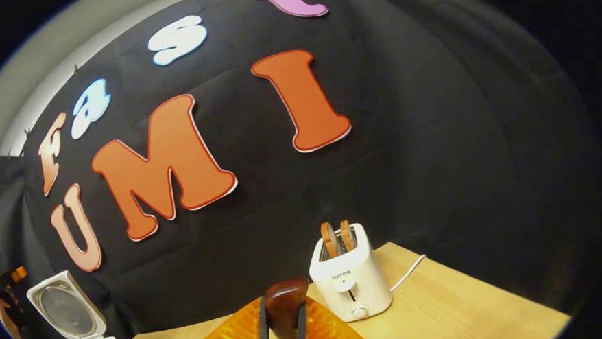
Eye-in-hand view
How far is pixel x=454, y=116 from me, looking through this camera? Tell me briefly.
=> Looking through the camera, pixel x=454, y=116 is about 50.3 cm away.
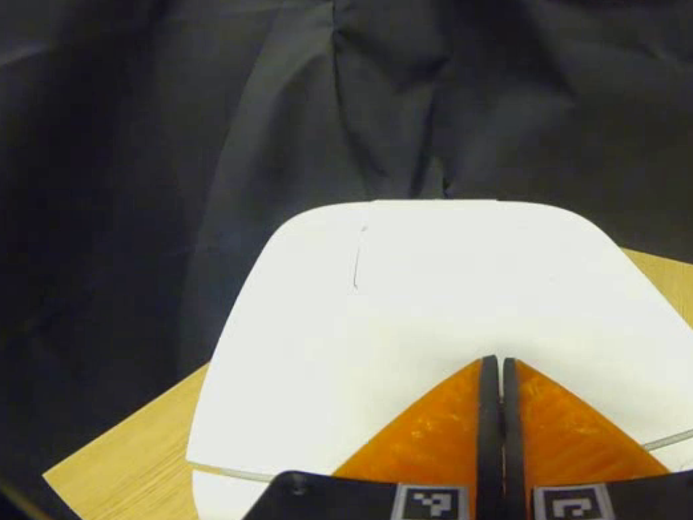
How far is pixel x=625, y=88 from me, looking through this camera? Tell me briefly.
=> Looking through the camera, pixel x=625, y=88 is about 36.6 cm away.
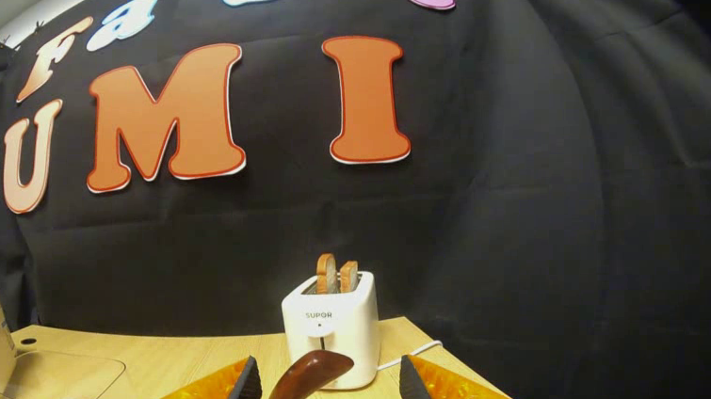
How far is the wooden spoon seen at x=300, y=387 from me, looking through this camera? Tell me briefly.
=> Looking through the camera, the wooden spoon seen at x=300, y=387 is about 14.5 cm away.
